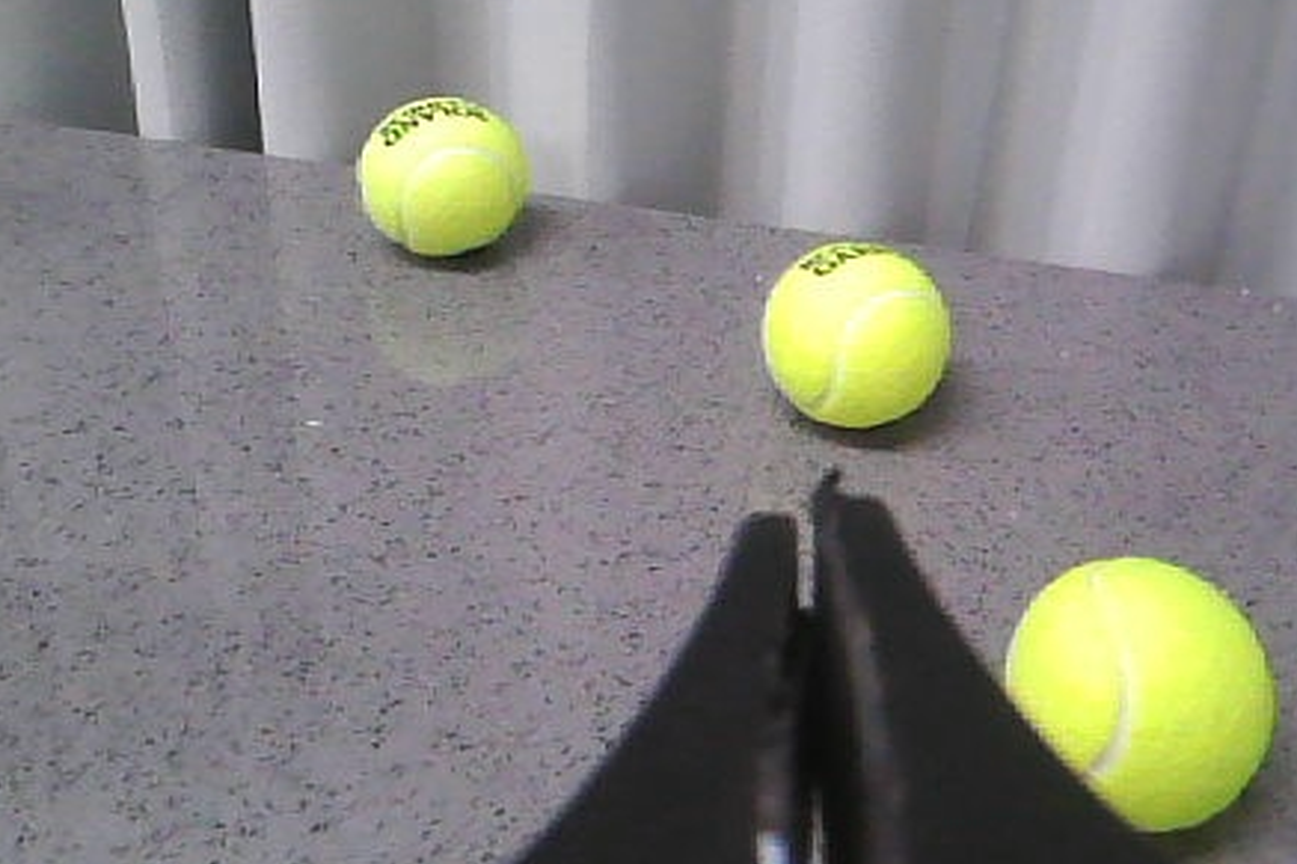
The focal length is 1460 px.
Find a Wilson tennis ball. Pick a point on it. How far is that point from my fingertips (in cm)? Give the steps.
Where the fingertips would meet: at (826, 616), depth ≈ 11.7 cm
Wilson tennis ball: at (437, 167), depth ≈ 58.9 cm
Ahead = object depth − fingertip depth = 58.9 − 11.7 = 47.2 cm
Right of the fingertips ≈ -14.4 cm
Down from the fingertips ≈ -5.1 cm
Distance = √(ahead² + right² + down²) = √(47.2² + (-14.4)² + (-5.1)²) = 49.6 cm
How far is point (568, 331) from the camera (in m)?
0.580
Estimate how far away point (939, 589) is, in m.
0.459
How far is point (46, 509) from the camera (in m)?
0.464
